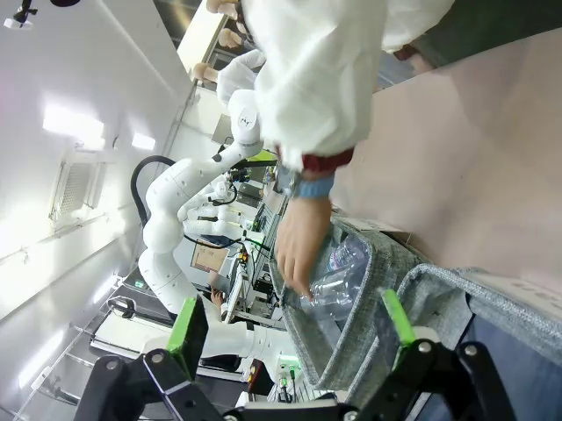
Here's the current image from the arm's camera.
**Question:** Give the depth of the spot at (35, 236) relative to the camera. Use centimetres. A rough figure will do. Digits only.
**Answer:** 204

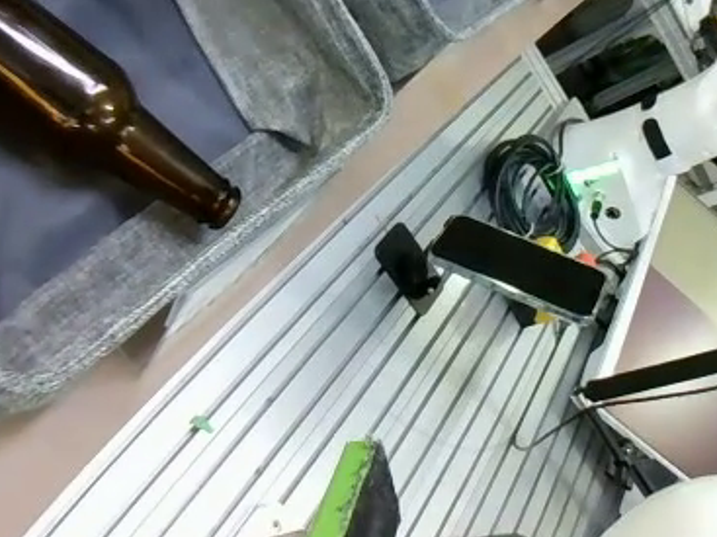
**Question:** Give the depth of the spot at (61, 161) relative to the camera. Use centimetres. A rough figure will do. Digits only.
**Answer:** 34

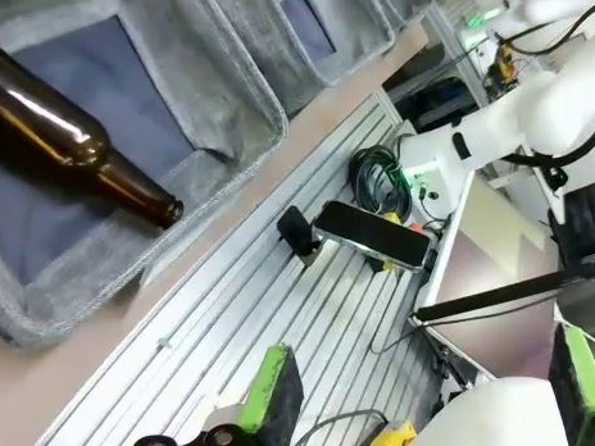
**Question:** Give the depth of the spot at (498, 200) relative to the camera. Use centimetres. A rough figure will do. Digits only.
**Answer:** 116

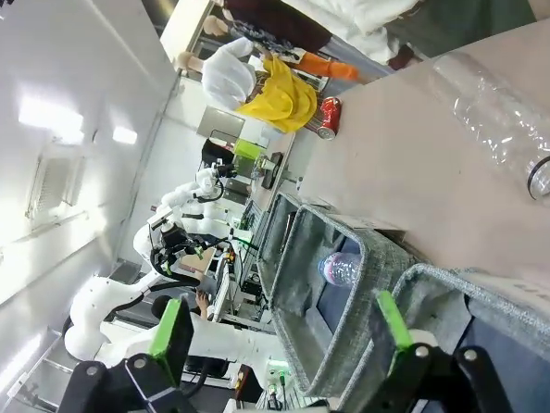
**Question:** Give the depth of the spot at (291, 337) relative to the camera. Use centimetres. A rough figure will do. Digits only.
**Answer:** 53

